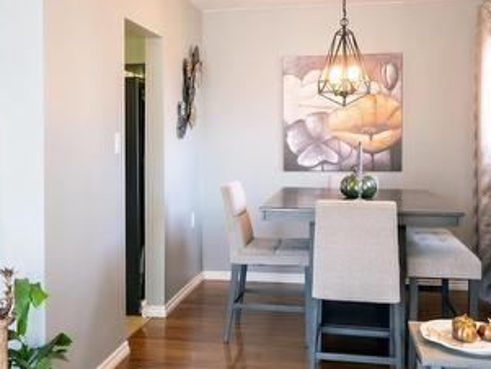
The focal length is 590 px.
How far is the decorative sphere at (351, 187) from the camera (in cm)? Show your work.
Opposite edges: (352, 172), (351, 199)
True size ≈ 16.7 cm
Size in the image = √((352 - 351)² + (199 - 172)²) = 27 px
Distance = focal length × true size / size in the image = 590 × 16.7 / 27 = 364.9 cm
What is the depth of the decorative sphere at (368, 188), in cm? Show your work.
Opposite edges: (370, 174), (368, 199)
True size ≈ 15.4 cm
Size in the image = √((370 - 368)² + (199 - 174)²) = 25 px
Distance = focal length × true size / size in the image = 590 × 15.4 / 25 = 363.4 cm
